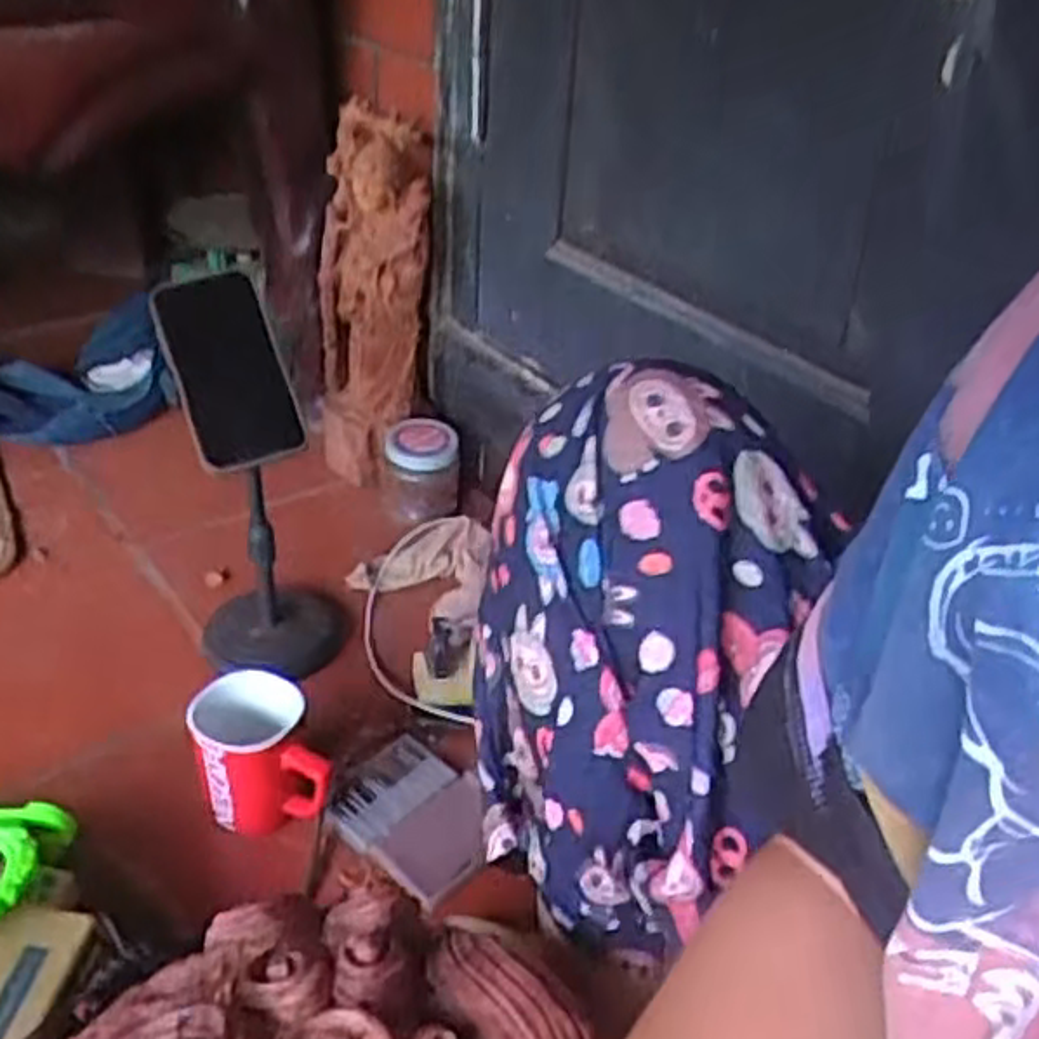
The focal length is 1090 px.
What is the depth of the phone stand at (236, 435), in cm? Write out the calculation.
Opposite edges: (223, 271), (288, 679)
True size ≈ 32.9 cm
Size in the image = √((288 - 223)² + (679 - 271)²) = 413 px
Distance from the camera = focal length × true size / size in the image = 1090 × 32.9 / 413 = 86.8 cm
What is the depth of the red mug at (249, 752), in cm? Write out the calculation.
Opposite edges: (228, 672), (281, 827)
True size ≈ 11.5 cm
Size in the image = √((281 - 228)² + (827 - 672)²) = 164 px
Distance from the camera = focal length × true size / size in the image = 1090 × 11.5 / 164 = 76.4 cm
